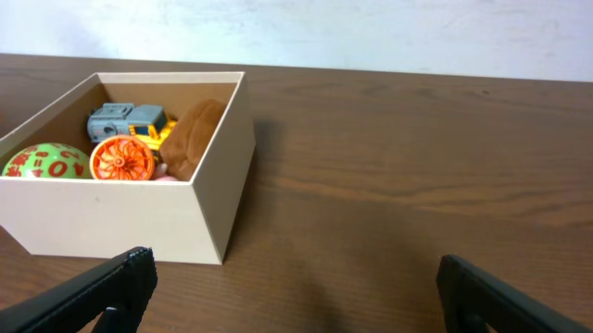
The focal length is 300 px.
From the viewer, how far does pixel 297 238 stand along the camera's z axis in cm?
29.0

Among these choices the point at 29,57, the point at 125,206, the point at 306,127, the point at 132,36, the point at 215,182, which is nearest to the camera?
the point at 125,206

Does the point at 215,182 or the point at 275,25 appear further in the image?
the point at 275,25

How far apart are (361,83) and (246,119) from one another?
0.28m

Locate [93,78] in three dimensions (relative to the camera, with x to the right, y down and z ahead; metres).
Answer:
(-0.234, -0.102, 0.347)

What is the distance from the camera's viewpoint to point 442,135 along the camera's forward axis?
1.344ft

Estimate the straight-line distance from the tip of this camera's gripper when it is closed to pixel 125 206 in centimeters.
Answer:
17.7

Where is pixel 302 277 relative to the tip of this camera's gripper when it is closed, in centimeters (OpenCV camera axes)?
(0.8, 6.1, 16.3)

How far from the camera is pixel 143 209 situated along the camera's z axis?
223mm

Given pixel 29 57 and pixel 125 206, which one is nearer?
pixel 125 206

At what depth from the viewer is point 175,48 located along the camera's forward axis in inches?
24.79

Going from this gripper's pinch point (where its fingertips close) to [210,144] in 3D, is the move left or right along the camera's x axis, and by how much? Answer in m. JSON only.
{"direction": "left", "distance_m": 0.065}

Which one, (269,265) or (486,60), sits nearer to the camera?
(269,265)

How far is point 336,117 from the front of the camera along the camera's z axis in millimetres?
456

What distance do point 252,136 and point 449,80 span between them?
1.268 ft

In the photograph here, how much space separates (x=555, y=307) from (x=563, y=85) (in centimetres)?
45.2

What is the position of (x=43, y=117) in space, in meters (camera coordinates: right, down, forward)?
(-0.242, -0.047, 0.287)

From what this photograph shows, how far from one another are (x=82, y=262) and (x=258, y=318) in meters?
0.18

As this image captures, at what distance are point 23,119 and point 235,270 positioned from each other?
18.53 inches

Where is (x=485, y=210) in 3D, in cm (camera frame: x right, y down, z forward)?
(19.7, 4.7, 30.7)

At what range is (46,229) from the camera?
25.1 centimetres

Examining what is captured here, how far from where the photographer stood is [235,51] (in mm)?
608

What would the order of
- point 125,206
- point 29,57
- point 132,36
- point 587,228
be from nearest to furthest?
point 125,206, point 587,228, point 132,36, point 29,57

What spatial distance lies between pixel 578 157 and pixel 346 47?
383 mm

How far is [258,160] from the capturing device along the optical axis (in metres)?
0.38

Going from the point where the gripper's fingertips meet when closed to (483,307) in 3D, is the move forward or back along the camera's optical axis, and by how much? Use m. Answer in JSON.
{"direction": "back", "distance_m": 0.019}

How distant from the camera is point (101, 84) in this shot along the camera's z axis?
0.35 metres
